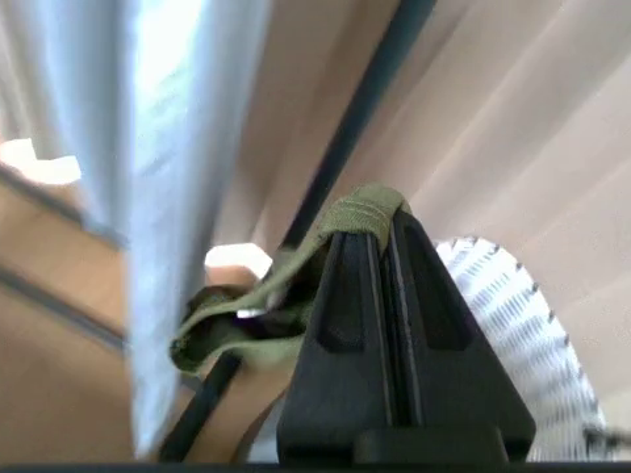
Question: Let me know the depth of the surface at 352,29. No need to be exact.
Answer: 18 inches

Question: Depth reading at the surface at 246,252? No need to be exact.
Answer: 35 inches

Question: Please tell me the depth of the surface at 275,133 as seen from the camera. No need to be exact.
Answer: 24 inches

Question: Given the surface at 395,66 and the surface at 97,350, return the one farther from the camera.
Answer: the surface at 97,350

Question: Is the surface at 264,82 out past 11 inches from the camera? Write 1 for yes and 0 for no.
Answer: 1

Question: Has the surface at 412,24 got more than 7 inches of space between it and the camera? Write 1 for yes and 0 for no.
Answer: 1

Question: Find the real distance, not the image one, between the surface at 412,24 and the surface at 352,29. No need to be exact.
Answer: 8 inches

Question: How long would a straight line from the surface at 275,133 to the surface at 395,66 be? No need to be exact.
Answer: 14 inches

